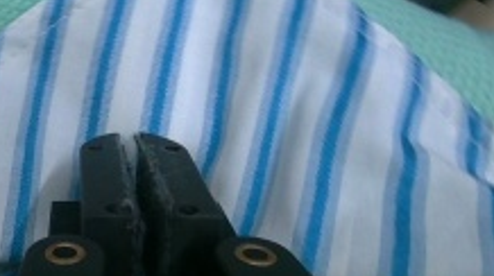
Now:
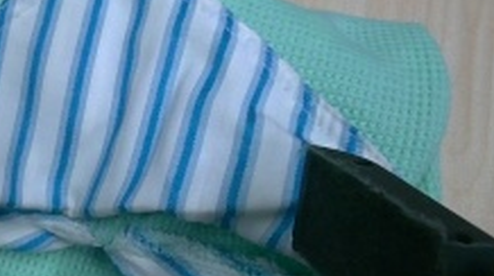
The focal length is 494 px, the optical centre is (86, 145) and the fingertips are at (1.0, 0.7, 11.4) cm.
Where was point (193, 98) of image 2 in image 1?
[323, 121]
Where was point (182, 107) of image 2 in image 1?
[308, 133]
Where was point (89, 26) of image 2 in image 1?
[172, 23]
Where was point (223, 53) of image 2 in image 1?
[358, 62]
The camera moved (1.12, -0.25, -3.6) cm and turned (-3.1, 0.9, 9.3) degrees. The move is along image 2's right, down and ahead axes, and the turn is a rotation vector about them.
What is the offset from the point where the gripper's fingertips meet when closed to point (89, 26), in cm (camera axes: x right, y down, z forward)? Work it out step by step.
Same point in image 1: (172, 23)
Lens distortion: small
Without the rotation = (172, 23) rotated by (3.1, -0.9, -9.3) degrees = (142, -17)
Disparity in x = 142 - 89 = 53 px
Pixels from centre = 142 - 86 = 56 px
Depth = (focal length * move right - pixels from centre * move ahead) / disparity = (494 * 1.12 - 56 * (-3.6)) / 53 = (553.28 - (-201.6)) / 53 = 754.88 / 53 = 14.2 cm
Right of the camera = (x - centre x) * depth / focal length = (89 - 86) * 14.2 / 494 = 0.1 cm
Down from the camera = (y - centre y) * depth / focal length = (26 - 145) * 14.2 / 494 = -3.4 cm
Offset = (right, down, depth) - fingertips = (0.1, -3.4, 14.2) - (1.0, 0.7, 11.4) = (-0.9, -4.1, 2.8) cm
Between the fingers? no
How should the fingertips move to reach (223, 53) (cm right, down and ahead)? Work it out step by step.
Same point in image 1: (358, 62)
Lens distortion: small
Without the rotation = (358, 62) rotated by (3.1, -0.9, -9.3) degrees = (332, -8)
Disparity in x = 332 - 223 = 109 px
Pixels from centre = 332 - 86 = 246 px
Depth = (focal length * move right - pixels from centre * move ahead) / disparity = (494 * 1.12 - 246 * (-3.6)) / 109 = (553.28 - (-885.6)) / 109 = 1438.88 / 109 = 13.2 cm
Right of the camera = (x - centre x) * depth / focal length = (223 - 86) * 13.2 / 494 = 3.7 cm
Down from the camera = (y - centre y) * depth / focal length = (53 - 145) * 13.2 / 494 = -2.5 cm
Offset = (right, down, depth) - fingertips = (3.7, -2.5, 13.2) - (1.0, 0.7, 11.4) = (2.7, -3.2, 1.8) cm
Between the fingers? no
